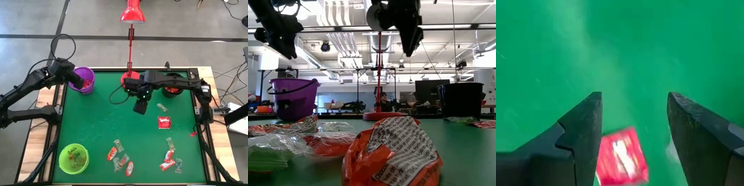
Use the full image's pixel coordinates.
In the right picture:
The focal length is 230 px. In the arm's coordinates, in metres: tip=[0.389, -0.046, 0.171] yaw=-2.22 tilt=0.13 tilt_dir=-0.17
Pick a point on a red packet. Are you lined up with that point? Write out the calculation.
Red packet: pixel (620, 160)
Going straight down, the gripper lands at: (636, 46)
Gap right in the picture ≈ -0.018 m
Gap up in the picture ≈ -0.154 m
Picture right, in the arm's axes = (cos(yaw), sin(yaw)) = (cos(-2.22), sin(-2.22)) = (-0.605, -0.797)
Picture up, in the arm's axes = (-sin(yaw), cos(yaw)) = (0.797, -0.605)
Move = gap right * picture right + gap up * picture up = -0.018 * (-0.605, -0.797) + (-0.154) * (0.797, -0.605) = (-0.112, 0.108) m
Target = tip + move = (0.389, -0.046) + (-0.112, 0.108) = (0.277, 0.062) m
Distance to move = sqrt((-0.112)^2 + 0.108^2) = 0.156 m
Lined up (within 0.02 m)? 0.156 >= 0.02, so no
